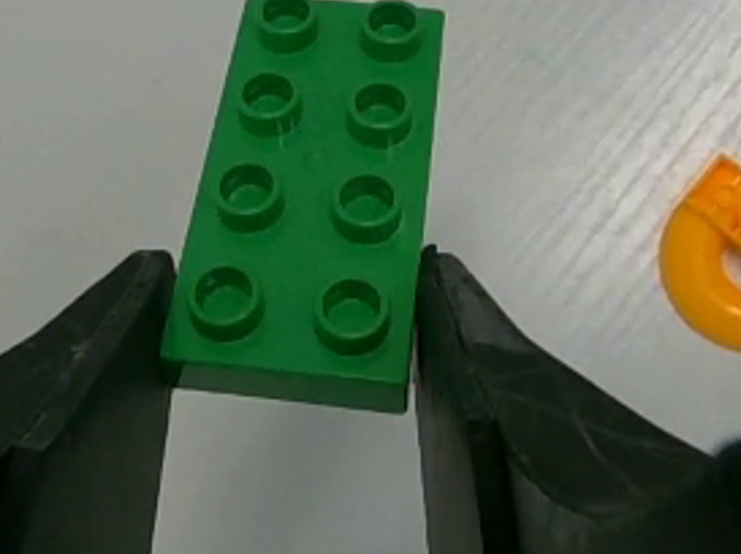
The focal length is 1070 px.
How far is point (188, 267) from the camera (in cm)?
13.7
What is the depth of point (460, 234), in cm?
29.2
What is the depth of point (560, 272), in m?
0.284
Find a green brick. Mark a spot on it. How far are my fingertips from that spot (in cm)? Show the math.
Where the fingertips would meet: at (288, 275), depth ≈ 14.9 cm
Green brick: at (318, 175), depth ≈ 14.5 cm
Forward = object depth - fingertip depth = 14.5 - 14.9 = -0.4 cm
Right of the fingertips ≈ 0.4 cm
Down from the fingertips ≈ -1.4 cm
Straight-line distance = √(forward² + right² + down²) = √((-0.4)² + 0.4² + (-1.4)²) = 1.5 cm
